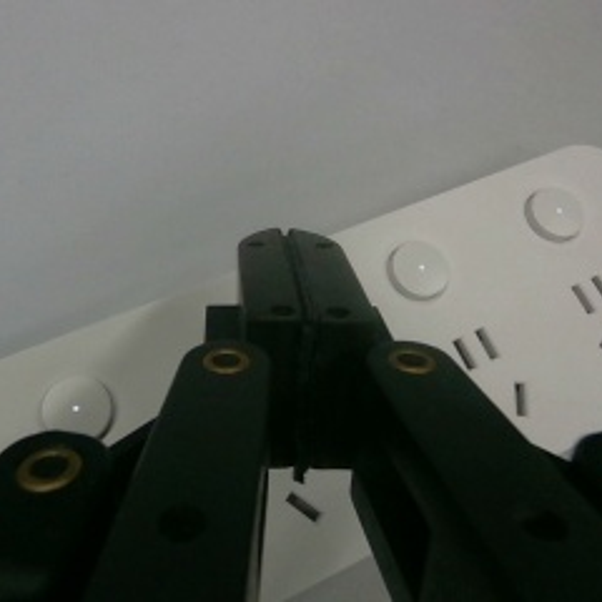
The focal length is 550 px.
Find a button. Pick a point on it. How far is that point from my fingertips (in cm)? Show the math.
Where the fingertips would meet: at (294, 311), depth ≈ 11.2 cm
Button: at (79, 405), depth ≈ 11.3 cm
Forward = object depth − fingertip depth = 11.3 − 11.2 = 0.1 cm
Right of the fingertips ≈ -4.5 cm
Down from the fingertips ≈ 2.0 cm
Total distance = √(forward² + right² + down²) = √(0.1² + (-4.5)² + 2.0²) = 4.9 cm
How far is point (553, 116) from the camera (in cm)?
19.3
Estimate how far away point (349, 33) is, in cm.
19.7
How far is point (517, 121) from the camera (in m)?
0.191
